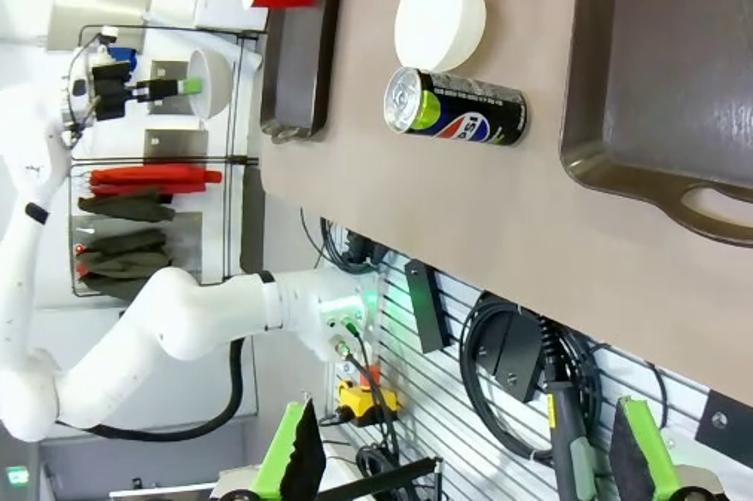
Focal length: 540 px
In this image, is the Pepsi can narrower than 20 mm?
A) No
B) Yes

A

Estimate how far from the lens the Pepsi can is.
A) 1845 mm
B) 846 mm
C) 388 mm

C

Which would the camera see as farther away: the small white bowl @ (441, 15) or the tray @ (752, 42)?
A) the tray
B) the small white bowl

B

